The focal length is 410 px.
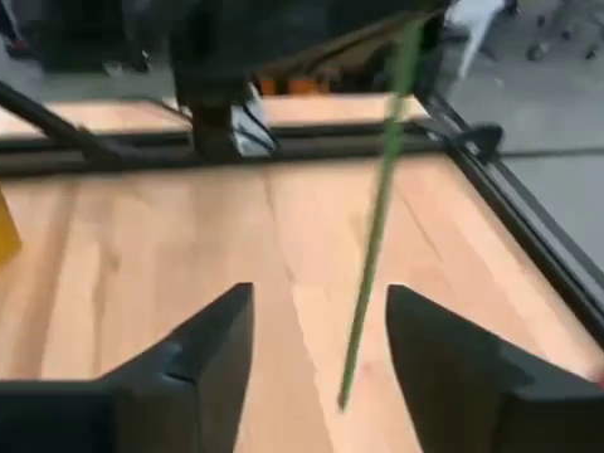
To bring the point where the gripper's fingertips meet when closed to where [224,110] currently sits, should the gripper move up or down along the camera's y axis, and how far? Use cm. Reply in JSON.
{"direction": "up", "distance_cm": 16.9}

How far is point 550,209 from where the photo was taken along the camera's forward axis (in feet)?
6.50

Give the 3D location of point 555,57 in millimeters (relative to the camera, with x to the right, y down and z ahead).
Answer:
(2054, -1374, 3367)

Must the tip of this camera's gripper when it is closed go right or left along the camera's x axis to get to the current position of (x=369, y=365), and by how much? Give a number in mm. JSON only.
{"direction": "right", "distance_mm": 57}

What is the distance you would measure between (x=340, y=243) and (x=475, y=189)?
0.24m

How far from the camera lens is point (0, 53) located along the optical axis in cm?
233.8

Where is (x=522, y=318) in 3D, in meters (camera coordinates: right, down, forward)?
(0.235, 0.099, 0.440)

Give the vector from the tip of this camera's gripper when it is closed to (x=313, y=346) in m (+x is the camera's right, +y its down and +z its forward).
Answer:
(0.005, 0.096, 0.280)

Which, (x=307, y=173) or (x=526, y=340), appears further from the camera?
(x=307, y=173)

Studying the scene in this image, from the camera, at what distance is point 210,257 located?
17.83 inches

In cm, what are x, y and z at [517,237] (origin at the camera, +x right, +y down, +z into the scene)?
(27.3, 1.4, 52.5)

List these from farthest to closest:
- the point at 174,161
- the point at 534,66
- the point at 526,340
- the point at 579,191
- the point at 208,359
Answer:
the point at 534,66 > the point at 579,191 > the point at 174,161 > the point at 526,340 > the point at 208,359

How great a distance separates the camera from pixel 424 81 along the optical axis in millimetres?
2146

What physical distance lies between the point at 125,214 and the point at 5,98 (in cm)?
17.7

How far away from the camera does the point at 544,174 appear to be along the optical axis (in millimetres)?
2183

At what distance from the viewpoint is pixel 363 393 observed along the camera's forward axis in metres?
0.36

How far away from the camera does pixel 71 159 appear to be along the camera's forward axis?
0.52m

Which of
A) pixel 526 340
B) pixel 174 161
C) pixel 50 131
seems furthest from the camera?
pixel 174 161

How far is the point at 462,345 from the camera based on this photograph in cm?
7.2

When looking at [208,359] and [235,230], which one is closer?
[208,359]

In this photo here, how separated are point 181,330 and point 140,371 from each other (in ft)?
0.05

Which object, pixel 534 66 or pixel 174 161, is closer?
pixel 174 161

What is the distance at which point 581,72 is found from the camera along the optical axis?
10.502ft

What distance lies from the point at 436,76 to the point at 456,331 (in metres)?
2.36

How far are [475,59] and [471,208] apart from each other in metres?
3.09

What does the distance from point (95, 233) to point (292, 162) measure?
0.28 meters

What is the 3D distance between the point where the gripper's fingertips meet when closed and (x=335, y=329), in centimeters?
30.9
